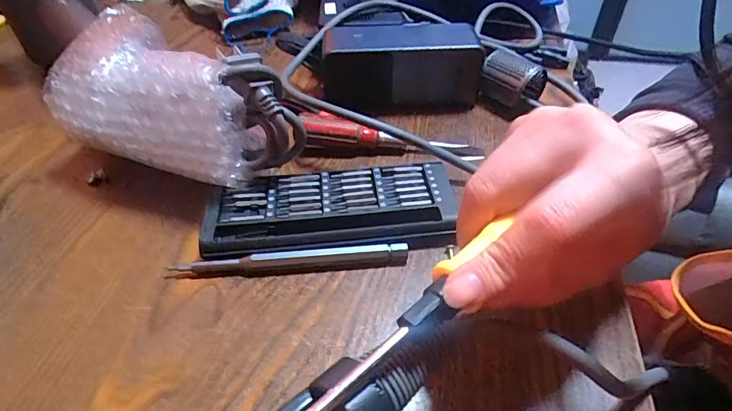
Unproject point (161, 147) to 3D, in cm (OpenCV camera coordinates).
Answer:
(-12.7, -3.6, 27.8)

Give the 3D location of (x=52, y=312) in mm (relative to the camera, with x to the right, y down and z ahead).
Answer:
(-169, 58, 241)

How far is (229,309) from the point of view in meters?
0.24

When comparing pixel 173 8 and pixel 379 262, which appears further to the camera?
pixel 173 8

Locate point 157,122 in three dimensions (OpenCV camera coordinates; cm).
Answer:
(-12.5, -5.0, 26.8)

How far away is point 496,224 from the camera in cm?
16.8

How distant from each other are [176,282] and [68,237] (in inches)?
3.35

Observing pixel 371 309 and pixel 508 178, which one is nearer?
pixel 508 178

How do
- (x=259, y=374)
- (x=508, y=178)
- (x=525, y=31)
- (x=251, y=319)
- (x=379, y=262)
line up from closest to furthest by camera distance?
1. (x=508, y=178)
2. (x=259, y=374)
3. (x=251, y=319)
4. (x=379, y=262)
5. (x=525, y=31)

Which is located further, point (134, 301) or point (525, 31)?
point (525, 31)

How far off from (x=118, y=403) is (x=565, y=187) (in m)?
0.21

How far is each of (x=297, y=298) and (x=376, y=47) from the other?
210 millimetres

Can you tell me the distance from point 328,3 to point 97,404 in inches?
14.84

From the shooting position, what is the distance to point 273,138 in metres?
0.28

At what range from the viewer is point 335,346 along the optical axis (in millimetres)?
227

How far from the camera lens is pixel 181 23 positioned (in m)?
0.53

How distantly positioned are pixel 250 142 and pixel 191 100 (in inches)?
2.55

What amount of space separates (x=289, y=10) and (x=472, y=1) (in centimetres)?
20.1

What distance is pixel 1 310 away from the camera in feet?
0.79

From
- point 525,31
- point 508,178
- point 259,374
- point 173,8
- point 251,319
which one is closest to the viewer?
point 508,178

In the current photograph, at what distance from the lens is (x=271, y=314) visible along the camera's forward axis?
0.786 feet

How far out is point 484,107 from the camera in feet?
1.29

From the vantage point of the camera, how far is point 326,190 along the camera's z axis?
290mm
